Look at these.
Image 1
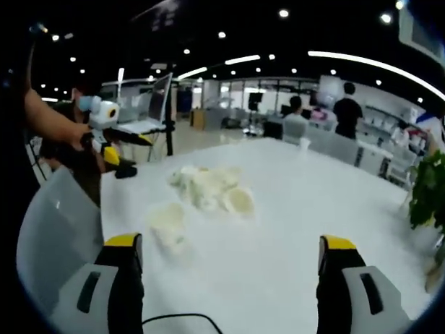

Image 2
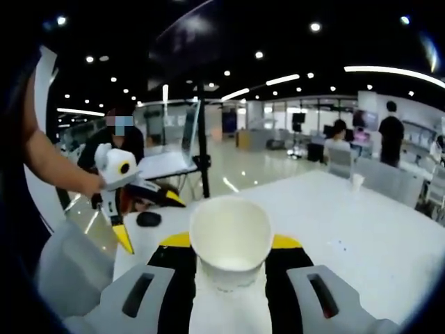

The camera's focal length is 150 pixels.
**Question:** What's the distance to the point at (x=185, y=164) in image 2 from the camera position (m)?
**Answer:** About 0.556 m

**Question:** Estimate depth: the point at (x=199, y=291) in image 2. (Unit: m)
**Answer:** About 0.221 m

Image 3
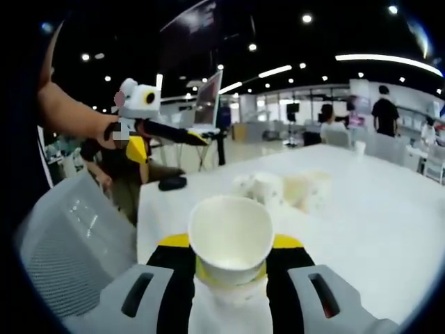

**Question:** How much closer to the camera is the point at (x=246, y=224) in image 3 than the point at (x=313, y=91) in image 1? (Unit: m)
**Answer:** 2.272 m

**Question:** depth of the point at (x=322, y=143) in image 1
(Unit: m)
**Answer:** About 0.965 m

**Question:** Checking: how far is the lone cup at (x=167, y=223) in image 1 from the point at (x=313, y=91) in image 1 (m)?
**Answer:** About 3.267 m

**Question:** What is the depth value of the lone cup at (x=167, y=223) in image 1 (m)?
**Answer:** About 0.239 m

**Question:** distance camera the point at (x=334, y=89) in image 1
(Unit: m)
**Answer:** About 3.478 m

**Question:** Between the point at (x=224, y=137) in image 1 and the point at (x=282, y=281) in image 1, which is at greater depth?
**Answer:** The point at (x=224, y=137) in image 1

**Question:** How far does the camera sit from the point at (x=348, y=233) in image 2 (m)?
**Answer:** About 0.331 m

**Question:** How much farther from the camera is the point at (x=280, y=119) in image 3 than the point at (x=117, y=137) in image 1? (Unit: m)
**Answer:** 5.455 m

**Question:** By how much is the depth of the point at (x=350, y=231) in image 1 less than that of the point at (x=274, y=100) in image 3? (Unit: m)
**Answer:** 5.337 m

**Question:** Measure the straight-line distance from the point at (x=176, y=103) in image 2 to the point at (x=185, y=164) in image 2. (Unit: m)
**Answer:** About 6.245 m

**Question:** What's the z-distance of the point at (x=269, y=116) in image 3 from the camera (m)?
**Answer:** About 5.801 m

